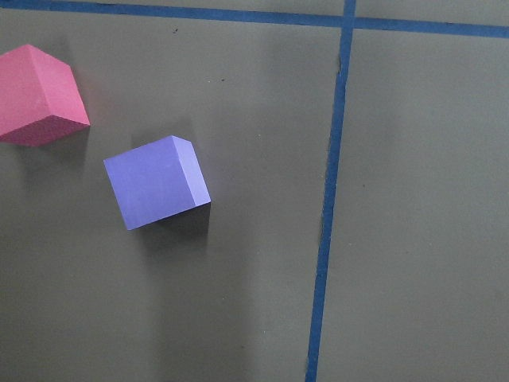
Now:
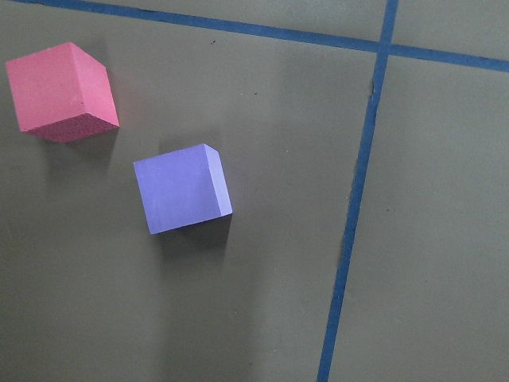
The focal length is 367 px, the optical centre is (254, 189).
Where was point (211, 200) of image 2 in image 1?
[184, 191]
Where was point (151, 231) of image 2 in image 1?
[128, 228]
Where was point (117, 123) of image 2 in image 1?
[87, 122]
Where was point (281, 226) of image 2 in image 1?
[260, 210]
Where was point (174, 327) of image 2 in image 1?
[164, 318]
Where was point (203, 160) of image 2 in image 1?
[173, 152]
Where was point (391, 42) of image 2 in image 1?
[355, 15]
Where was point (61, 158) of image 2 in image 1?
[36, 162]
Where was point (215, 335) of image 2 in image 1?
[205, 322]
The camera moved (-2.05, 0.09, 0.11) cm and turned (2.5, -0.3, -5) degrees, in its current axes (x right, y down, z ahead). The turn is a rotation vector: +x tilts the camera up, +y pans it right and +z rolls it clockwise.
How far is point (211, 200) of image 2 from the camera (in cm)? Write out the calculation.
Same point in image 1: (184, 191)
Lens distortion: small
Corrected for the turn = (184, 191) rotated by (-2.5, 0.3, 5) degrees = (185, 201)
Disparity in x = 185 - 211 = -26 px
Pixels from centre = 185 - 254 = -69 px
Depth = (focal length * move right - pixels from centre * move ahead) / disparity = (367 * (-2.05) - (-69) * 0.11) / (-26) = (-752.35 - (-7.59)) / (-26) = -744.76 / (-26) = 28.6 cm
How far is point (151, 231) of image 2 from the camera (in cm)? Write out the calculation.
Same point in image 1: (128, 228)
Lens distortion: small
Corrected for the turn = (128, 228) rotated by (-2.5, 0.3, 5) degrees = (126, 233)
Disparity in x = 126 - 151 = -25 px
Pixels from centre = 126 - 254 = -128 px
Depth = (focal length * move right - pixels from centre * move ahead) / disparity = (367 * (-2.05) - (-128) * 0.11) / (-25) = (-752.35 - (-14.08)) / (-25) = -738.27 / (-25) = 29.5 cm
